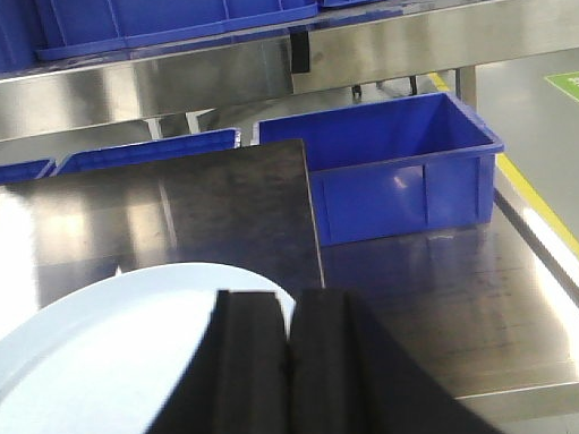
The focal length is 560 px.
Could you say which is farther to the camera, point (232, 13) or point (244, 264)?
point (232, 13)

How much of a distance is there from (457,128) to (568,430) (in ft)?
2.06

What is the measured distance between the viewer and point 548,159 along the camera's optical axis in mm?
1983

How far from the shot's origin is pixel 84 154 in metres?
1.26

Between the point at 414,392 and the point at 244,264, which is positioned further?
the point at 244,264

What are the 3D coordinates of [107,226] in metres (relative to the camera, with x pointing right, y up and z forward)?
(-0.151, -0.007, 0.474)

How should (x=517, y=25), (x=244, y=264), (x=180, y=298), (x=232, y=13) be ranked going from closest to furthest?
(x=180, y=298), (x=244, y=264), (x=517, y=25), (x=232, y=13)

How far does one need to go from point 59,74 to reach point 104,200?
0.13 m

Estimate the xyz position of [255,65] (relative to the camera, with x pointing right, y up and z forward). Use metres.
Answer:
(-0.032, 0.145, 0.535)

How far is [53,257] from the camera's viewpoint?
0.44 m

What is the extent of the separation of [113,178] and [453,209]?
0.77m

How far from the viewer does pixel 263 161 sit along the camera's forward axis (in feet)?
1.76

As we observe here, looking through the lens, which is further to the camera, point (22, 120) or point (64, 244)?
point (22, 120)

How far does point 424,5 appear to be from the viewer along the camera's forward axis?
0.57m

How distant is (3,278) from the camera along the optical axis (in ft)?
1.41

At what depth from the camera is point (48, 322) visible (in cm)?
34.0

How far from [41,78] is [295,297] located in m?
0.35

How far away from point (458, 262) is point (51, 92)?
0.77 meters

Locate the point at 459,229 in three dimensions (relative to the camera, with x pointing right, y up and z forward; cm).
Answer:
(34.0, -2.5, 114.8)

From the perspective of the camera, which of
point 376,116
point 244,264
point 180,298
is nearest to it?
point 180,298

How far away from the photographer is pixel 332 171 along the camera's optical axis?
1070 millimetres

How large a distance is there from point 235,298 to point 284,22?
0.62 meters

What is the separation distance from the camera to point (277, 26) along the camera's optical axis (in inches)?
26.61
